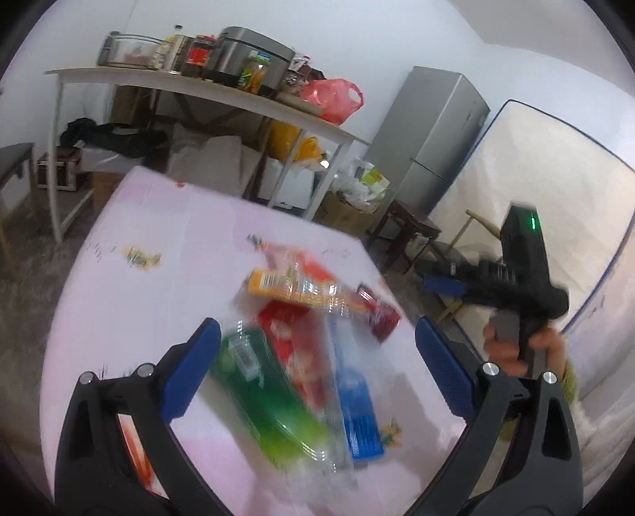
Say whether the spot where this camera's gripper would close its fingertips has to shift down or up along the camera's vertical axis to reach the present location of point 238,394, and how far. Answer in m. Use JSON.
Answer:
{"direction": "down", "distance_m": 0.089}

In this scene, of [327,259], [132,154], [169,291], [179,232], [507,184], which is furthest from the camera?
[507,184]

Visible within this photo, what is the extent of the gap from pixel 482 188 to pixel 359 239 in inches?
43.39

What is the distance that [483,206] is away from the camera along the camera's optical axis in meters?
1.547

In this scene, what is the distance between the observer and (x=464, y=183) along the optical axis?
171.6 centimetres

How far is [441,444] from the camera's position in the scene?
0.252 m

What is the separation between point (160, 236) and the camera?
360 mm

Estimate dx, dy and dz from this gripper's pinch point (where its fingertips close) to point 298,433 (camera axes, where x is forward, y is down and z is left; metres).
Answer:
(0.033, 0.117, 0.017)

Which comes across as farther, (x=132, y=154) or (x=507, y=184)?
(x=507, y=184)

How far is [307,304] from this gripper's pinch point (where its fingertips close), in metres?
0.167

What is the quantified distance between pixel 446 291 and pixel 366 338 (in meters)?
0.172

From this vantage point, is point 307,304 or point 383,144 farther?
point 383,144

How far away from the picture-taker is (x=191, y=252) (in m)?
0.369

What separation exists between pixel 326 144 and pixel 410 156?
2.503ft

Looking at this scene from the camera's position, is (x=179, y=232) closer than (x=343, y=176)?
Yes

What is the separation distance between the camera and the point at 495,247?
1.404 meters

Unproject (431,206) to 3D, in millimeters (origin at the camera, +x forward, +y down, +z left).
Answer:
(2026, -417, -1019)

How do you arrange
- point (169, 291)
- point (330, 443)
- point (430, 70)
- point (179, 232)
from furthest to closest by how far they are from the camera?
point (430, 70) > point (179, 232) > point (169, 291) > point (330, 443)

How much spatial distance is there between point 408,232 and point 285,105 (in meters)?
1.171

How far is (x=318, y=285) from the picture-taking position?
0.316 m

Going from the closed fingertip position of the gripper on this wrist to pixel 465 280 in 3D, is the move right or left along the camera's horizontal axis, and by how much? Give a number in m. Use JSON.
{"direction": "right", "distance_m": 0.125}

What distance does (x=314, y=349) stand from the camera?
29.4cm

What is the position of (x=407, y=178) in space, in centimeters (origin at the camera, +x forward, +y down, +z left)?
(180.0, -59.5, -71.1)

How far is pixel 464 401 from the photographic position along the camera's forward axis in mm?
60

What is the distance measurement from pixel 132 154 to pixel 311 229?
73.6cm

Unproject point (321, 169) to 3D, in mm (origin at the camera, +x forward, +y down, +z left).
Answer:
(1794, -632, -21)

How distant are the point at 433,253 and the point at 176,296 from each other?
135.3cm
